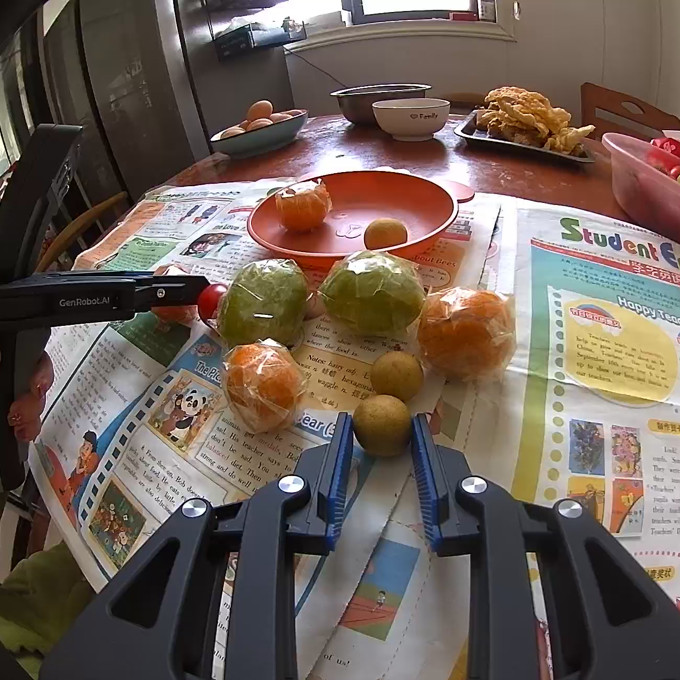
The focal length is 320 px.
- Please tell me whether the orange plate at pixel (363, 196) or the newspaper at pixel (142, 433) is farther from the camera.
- the orange plate
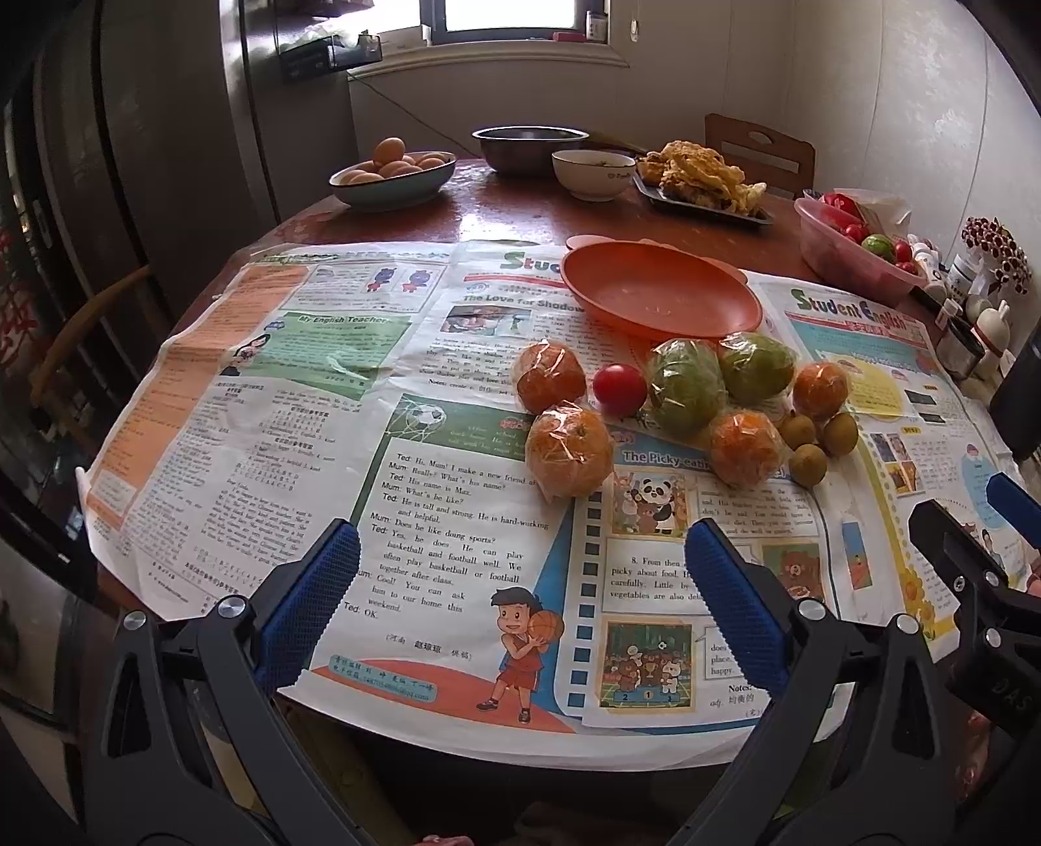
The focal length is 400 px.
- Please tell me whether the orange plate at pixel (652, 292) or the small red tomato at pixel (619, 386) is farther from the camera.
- the orange plate
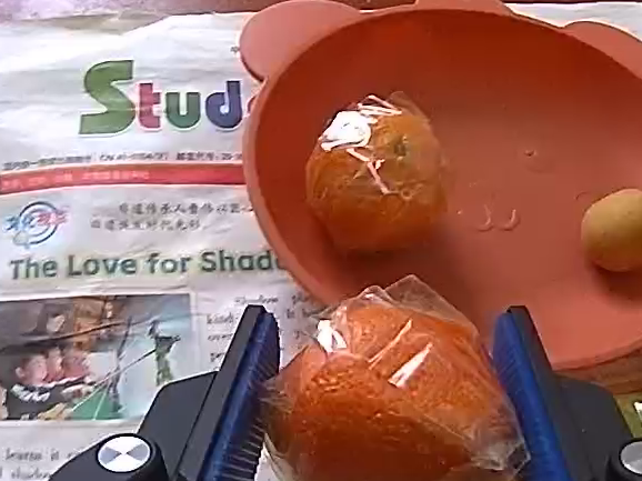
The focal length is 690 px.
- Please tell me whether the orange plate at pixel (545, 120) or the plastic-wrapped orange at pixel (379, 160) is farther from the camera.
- the orange plate
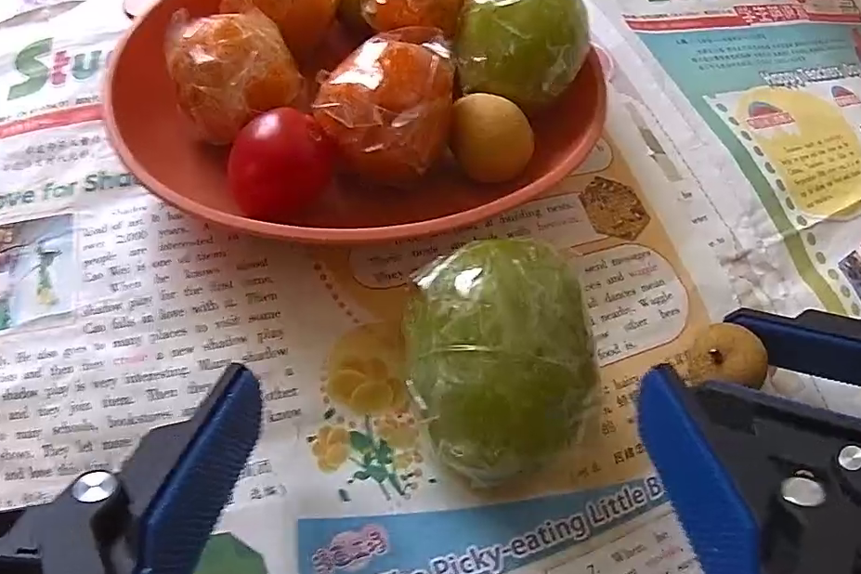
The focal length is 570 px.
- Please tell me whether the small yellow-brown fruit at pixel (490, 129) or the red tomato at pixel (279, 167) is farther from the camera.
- the small yellow-brown fruit
